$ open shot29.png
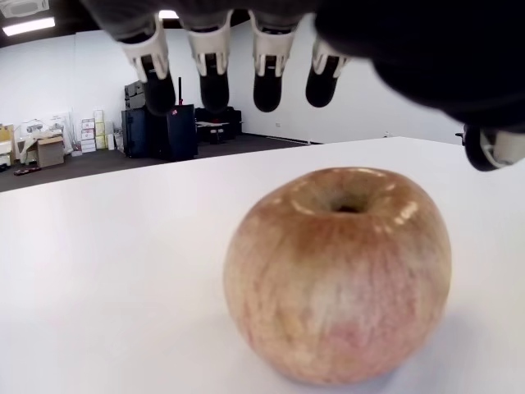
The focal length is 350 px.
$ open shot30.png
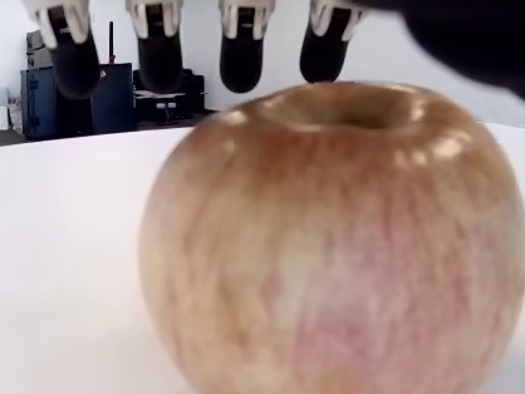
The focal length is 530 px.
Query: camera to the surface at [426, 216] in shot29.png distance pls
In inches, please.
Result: It's about 3.5 in away.
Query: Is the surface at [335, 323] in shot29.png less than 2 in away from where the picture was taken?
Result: no
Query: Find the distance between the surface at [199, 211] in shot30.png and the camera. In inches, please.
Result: 3.0 in, roughly.
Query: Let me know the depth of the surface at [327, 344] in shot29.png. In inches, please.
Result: Its depth is about 3.1 in.
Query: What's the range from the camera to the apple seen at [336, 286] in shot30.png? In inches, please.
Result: The apple seen at [336, 286] in shot30.png sits about 2.7 in away.
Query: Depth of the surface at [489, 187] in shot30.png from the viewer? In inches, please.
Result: Close to 3.0 in.
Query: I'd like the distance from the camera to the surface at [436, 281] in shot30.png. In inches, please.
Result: It's 2.8 in away.
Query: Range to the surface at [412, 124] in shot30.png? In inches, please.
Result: Its depth is about 3.4 in.
